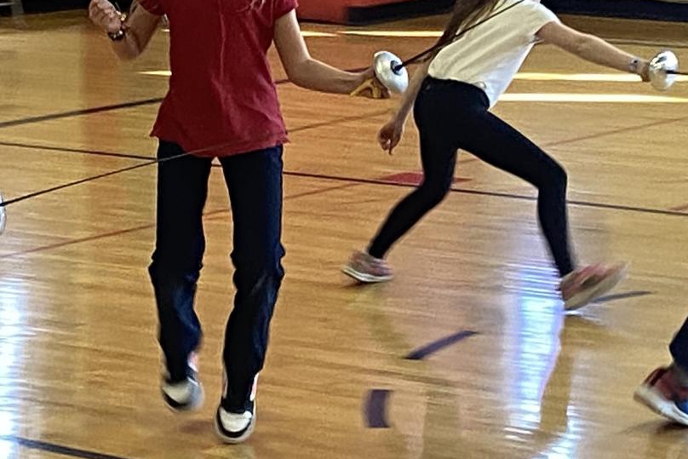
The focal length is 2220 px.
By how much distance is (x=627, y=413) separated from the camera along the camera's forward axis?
179 inches

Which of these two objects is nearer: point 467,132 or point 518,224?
point 467,132

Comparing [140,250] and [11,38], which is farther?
[11,38]

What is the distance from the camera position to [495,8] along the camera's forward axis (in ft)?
18.1

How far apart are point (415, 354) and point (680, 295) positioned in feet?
2.99

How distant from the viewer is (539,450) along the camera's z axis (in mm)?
4265

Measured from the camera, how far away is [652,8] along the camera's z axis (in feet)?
40.7

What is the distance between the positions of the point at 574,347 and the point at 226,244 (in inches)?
61.3

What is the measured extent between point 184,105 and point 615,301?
165 cm

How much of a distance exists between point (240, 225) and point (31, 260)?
6.30 ft

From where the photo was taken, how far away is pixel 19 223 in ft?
21.8

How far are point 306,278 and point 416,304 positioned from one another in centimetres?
42

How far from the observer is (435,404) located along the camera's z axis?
461 cm

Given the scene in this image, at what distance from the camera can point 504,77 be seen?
5677 millimetres

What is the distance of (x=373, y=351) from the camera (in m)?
5.07

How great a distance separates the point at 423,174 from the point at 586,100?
3.13 m

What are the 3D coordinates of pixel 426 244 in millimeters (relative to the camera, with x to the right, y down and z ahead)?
(234, 44, 6303)

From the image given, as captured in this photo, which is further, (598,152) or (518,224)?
(598,152)

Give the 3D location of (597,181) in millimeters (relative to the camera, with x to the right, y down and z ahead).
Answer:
(832, -157, 7260)

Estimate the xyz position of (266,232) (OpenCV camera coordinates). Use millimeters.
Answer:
(-150, 5, 4278)

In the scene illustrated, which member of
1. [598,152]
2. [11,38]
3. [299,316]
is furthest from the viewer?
[11,38]

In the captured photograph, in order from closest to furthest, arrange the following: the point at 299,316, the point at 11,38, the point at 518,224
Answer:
the point at 299,316, the point at 518,224, the point at 11,38

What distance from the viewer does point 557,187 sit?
218 inches
